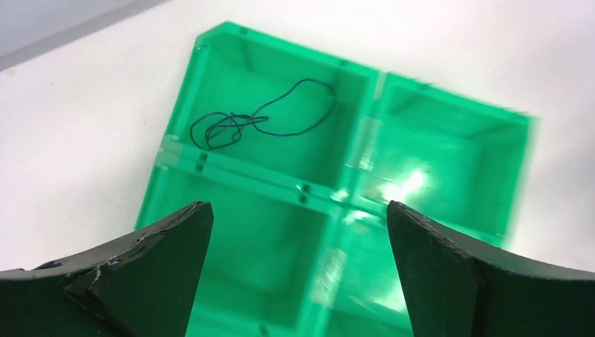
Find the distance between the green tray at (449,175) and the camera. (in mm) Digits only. 337
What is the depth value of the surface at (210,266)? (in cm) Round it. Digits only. 31
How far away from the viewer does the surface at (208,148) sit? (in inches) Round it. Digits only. 12
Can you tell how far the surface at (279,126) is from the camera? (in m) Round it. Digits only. 0.33
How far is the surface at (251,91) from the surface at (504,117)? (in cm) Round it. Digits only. 24
